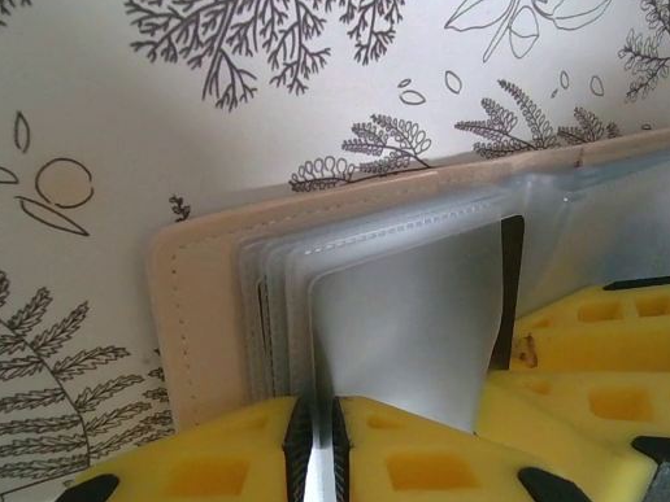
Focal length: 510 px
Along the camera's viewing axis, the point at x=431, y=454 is 71 millimeters out.
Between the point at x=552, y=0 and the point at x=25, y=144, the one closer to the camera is the point at x=25, y=144.
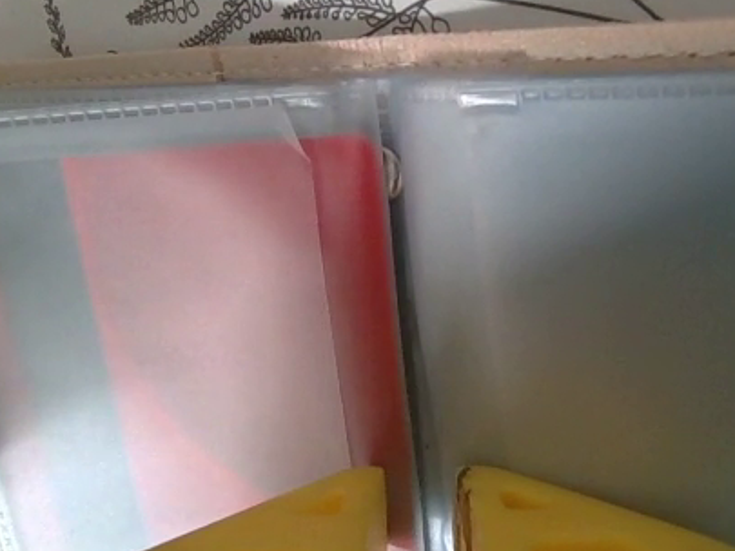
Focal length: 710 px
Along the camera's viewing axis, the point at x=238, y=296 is 93 millimeters out.
